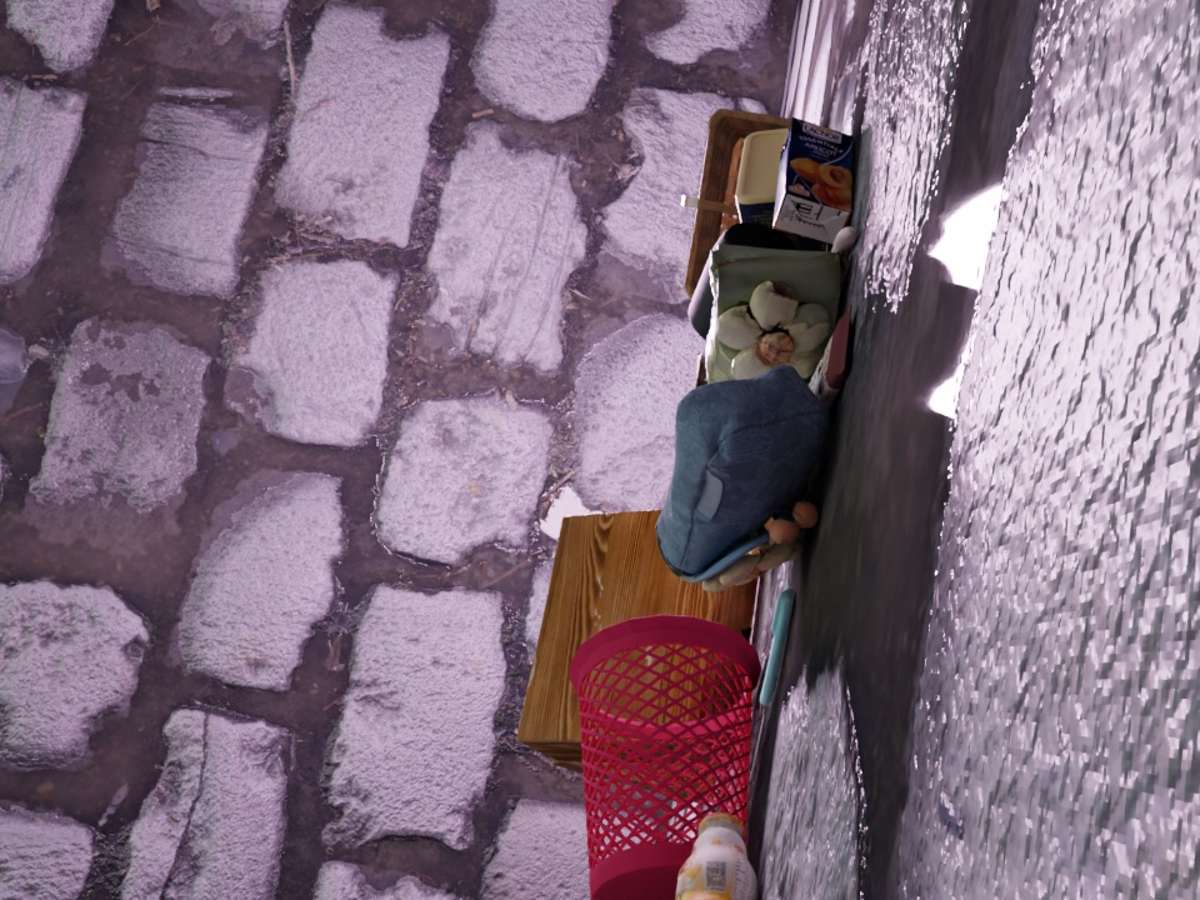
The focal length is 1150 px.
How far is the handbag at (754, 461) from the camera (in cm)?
89.0
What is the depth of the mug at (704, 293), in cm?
105.9
